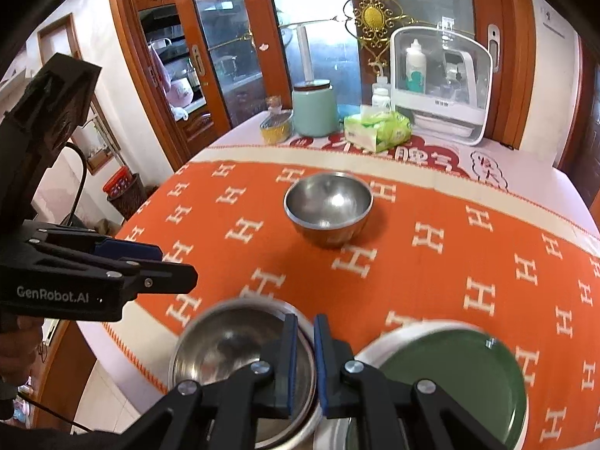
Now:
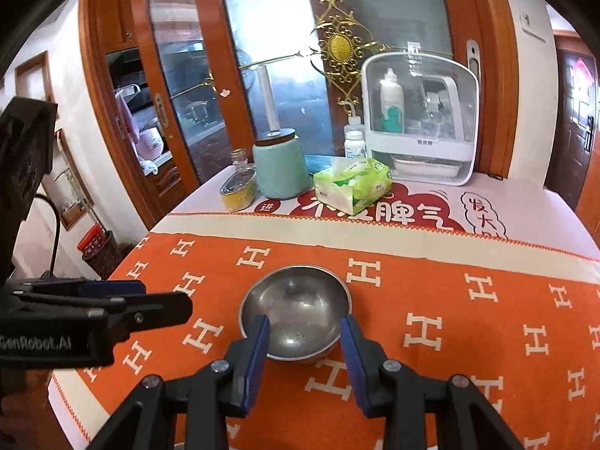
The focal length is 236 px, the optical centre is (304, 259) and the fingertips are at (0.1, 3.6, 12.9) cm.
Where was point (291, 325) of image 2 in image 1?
[324, 213]
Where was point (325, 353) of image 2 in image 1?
[351, 228]
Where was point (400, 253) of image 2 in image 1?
[413, 183]
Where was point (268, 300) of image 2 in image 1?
[308, 194]
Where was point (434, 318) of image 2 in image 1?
[438, 229]
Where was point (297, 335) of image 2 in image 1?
[327, 220]
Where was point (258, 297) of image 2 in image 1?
[299, 193]
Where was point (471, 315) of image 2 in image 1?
[469, 234]
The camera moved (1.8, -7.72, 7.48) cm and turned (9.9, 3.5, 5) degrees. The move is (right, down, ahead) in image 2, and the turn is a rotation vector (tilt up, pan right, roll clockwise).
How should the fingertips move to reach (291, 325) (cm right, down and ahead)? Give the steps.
Match in image 1: (324, 213)
Lens distortion: small
Corrected for the turn = (324, 213) rotated by (-9.9, -3.5, -5) degrees = (307, 253)
Disparity in y = 253 − 325 = -72 px
Pixels from centre = 253 − 259 = -6 px
Depth = (focal length × move down − pixels from centre × move ahead) ÷ disparity = (236 × (-7.72) − (-6) × 7.48) ÷ (-72) = (-1821.92 − (-44.88)) ÷ (-72) = -1777.04 ÷ (-72) = 24.7 cm
Right of the camera ≈ -1.4 cm
Down from the camera ≈ 7.1 cm
From the fingertips = (right, down, depth) − fingertips = (-1.4, 7.1, 24.7) − (0.1, 3.6, 12.9) = (-1.5, 3.5, 11.8) cm
Between the fingers? no
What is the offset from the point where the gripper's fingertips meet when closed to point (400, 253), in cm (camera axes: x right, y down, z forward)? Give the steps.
Match in image 1: (413, 183)
Lens distortion: too large to triangulate
Estimated depth ≈ 33.8 cm
Right of the camera ≈ 14.6 cm
Down from the camera ≈ -0.9 cm
From the fingertips = (right, down, depth) − fingertips = (14.6, -0.9, 33.8) − (0.1, 3.6, 12.9) = (14.5, -4.5, 20.9) cm
Between the fingers? no
